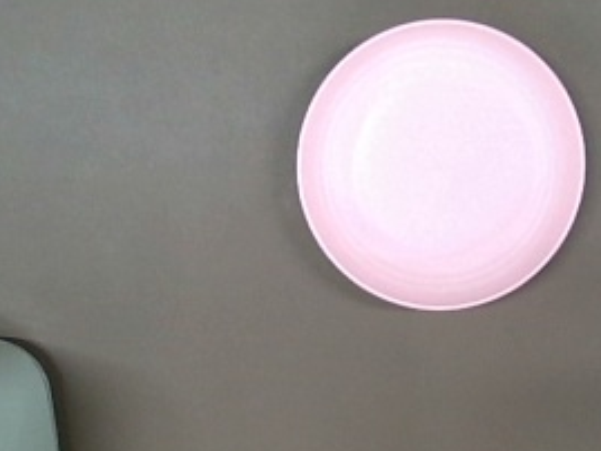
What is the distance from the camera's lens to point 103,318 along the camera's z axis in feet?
2.179

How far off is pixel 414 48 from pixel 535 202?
13.7 centimetres

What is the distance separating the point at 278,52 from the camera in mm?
638

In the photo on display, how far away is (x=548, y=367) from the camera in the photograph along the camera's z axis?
0.624 metres

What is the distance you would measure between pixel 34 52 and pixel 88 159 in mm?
85

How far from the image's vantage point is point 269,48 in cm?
63.8

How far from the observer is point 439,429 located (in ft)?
2.088

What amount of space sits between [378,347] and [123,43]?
0.942 feet

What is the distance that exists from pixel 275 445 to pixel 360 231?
17.7 cm

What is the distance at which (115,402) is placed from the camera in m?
0.667

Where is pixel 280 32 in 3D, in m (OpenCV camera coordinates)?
(-0.013, -0.136, 0.636)

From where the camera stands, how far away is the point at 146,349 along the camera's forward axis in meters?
0.662

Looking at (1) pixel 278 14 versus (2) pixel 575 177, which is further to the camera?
(1) pixel 278 14

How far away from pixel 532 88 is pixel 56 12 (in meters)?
0.344

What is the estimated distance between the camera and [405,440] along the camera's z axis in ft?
2.100

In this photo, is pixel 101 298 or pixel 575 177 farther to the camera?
pixel 101 298

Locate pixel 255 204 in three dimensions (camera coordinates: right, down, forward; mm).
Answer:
(-31, -14, 646)

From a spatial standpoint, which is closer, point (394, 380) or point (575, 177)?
point (575, 177)

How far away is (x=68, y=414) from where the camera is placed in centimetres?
67.2

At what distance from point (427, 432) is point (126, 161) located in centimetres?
30.0

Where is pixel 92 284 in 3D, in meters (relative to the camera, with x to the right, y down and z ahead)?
(-0.154, 0.046, 0.664)
